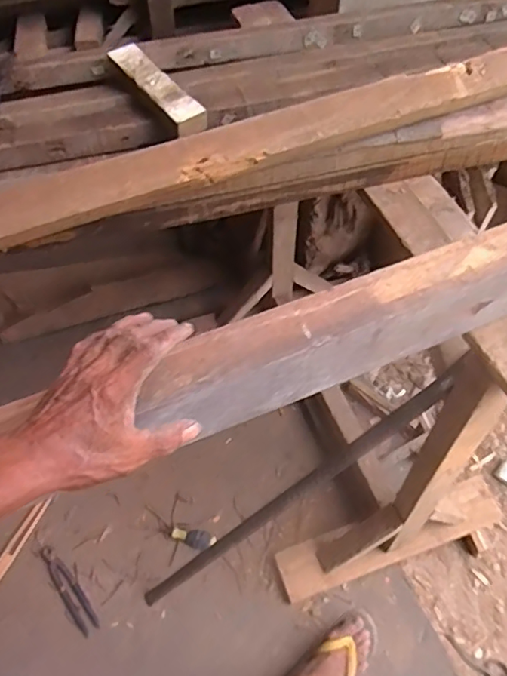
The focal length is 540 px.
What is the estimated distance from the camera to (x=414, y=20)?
85.3cm

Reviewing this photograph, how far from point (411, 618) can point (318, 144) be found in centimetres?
105.5

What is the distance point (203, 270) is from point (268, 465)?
81.3cm

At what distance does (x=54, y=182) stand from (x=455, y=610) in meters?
1.223

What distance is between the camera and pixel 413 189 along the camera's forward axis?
30.50 inches

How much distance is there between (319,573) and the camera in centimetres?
121.2

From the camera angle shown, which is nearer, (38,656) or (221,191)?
(221,191)

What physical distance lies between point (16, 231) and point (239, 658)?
99.3 cm

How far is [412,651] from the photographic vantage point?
1.181 m

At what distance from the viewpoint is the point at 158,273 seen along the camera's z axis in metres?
1.896

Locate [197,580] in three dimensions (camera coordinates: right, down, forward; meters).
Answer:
(-0.127, 0.548, 1.223)

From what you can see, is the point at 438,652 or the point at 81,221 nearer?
the point at 81,221

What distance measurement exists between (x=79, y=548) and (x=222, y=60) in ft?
3.488

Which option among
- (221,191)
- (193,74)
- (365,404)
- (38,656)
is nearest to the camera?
(221,191)

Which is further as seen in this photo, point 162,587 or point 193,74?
point 162,587

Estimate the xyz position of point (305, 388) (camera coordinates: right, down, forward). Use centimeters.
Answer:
(5.6, 5.6, 59.0)

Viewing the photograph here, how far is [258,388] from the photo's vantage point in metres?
0.544

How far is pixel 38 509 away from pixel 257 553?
52.2 cm

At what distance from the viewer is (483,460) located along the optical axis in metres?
1.415

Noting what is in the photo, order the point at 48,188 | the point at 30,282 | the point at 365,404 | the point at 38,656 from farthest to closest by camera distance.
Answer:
the point at 30,282 > the point at 365,404 > the point at 38,656 > the point at 48,188

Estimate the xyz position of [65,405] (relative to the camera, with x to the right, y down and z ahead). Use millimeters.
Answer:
(-144, 52, 415)

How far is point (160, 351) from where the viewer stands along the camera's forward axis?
1.444 feet

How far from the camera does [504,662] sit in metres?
1.174
